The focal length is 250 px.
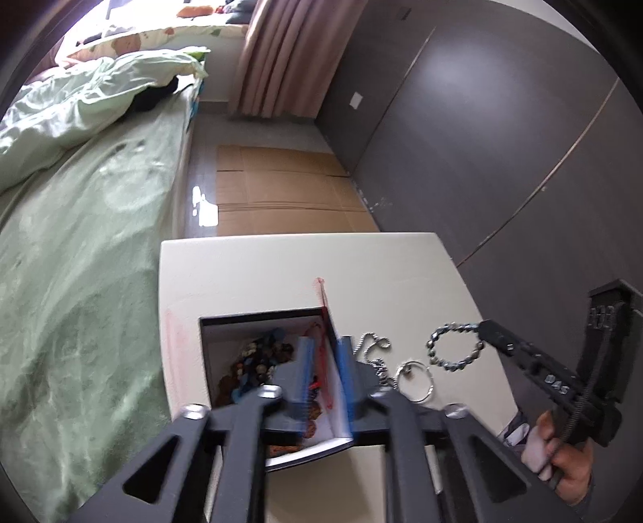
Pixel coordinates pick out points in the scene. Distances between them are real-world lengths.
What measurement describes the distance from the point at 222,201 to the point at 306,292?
77.9 centimetres

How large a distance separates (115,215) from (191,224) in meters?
0.597

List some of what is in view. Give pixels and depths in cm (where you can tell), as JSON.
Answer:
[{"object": "white table", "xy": [281, 273], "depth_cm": 27.0}, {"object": "silver chain", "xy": [379, 368]}, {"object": "red cord bracelet", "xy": [322, 342]}, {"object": "ring", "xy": [414, 380]}, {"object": "dark bead bracelet", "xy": [454, 345]}, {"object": "black box", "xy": [256, 318], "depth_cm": 18.0}]

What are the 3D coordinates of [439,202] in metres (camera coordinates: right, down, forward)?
(0.403, -0.266, 0.762)

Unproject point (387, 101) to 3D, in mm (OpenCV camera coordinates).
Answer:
(288, -798, 876)

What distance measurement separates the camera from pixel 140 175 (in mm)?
279

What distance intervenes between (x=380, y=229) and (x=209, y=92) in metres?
1.332

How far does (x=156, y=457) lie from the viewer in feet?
0.142

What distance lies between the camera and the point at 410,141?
0.821 m

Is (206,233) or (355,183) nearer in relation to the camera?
(206,233)

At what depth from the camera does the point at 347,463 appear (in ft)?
0.598

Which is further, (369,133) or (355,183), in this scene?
(355,183)

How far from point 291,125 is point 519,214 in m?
1.438

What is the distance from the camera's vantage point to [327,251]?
1.013 feet

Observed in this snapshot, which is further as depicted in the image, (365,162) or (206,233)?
(365,162)

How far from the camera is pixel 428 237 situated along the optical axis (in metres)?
0.403

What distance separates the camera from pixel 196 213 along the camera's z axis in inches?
31.71

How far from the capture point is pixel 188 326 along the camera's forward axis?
20.3 cm
